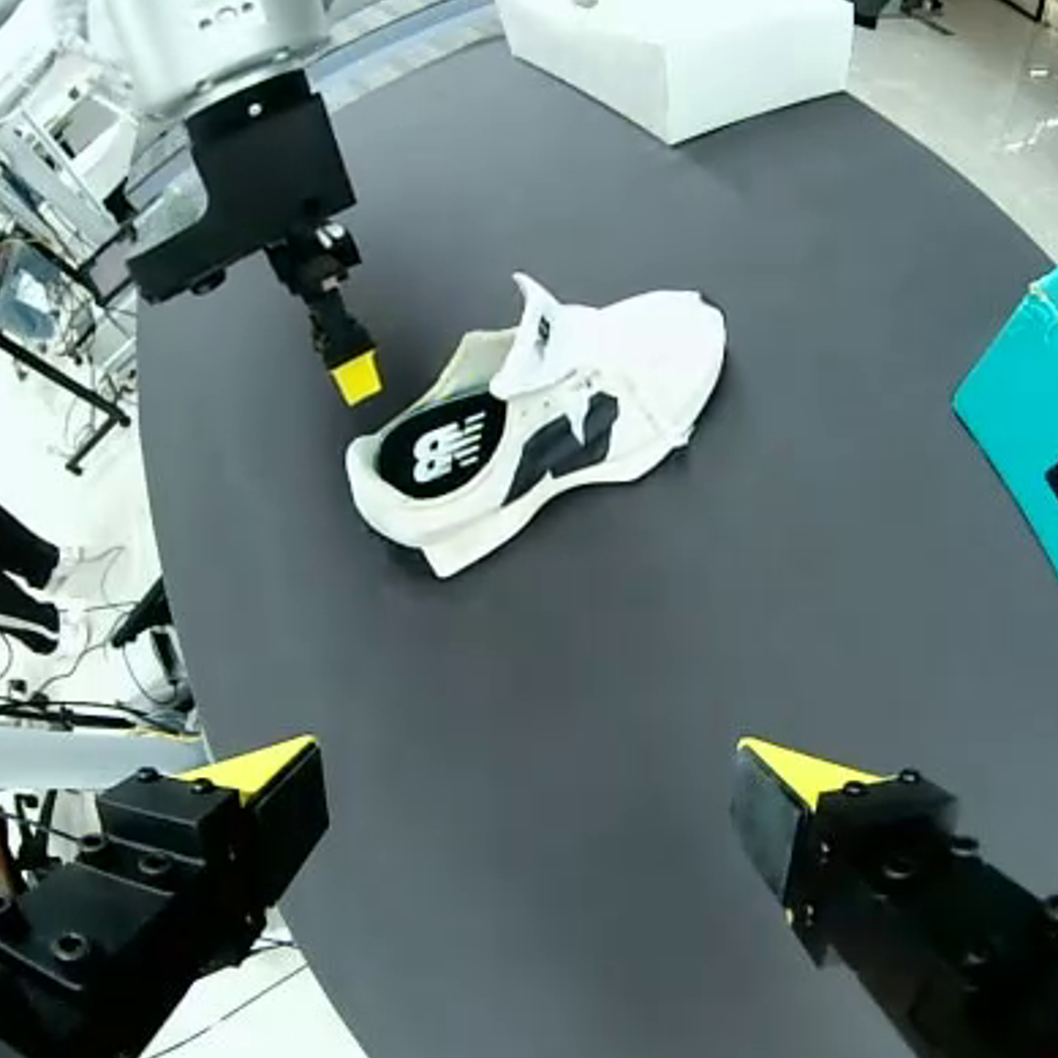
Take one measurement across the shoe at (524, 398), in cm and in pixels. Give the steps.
Physical size ≈ 14.1 cm
Edge pixels: (463, 338), (611, 483)
Apparent size = √((611 − 463)² + (483 − 338)²) = 207 px
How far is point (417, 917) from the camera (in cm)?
35.1
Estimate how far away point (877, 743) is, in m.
0.317
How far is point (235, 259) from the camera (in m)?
0.211
